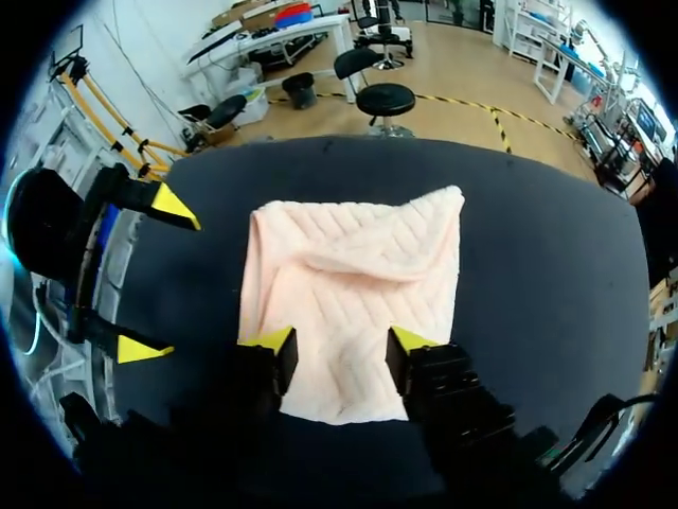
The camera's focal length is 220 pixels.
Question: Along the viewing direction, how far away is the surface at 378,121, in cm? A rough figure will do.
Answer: 122

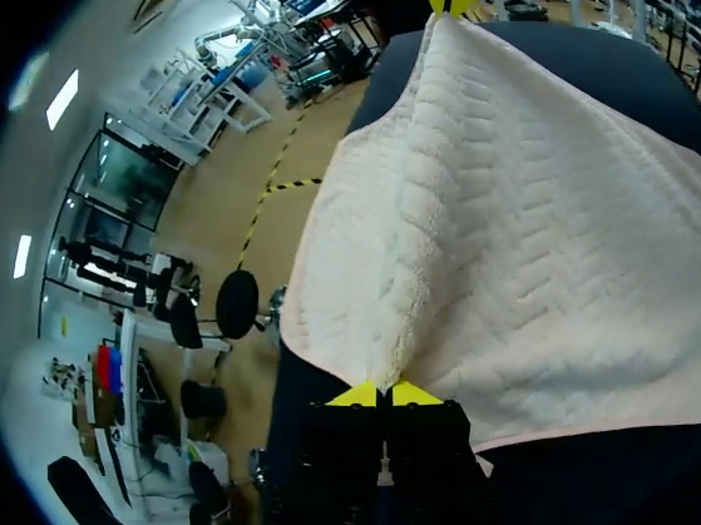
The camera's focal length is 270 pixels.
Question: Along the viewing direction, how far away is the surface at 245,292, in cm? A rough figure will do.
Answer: 105

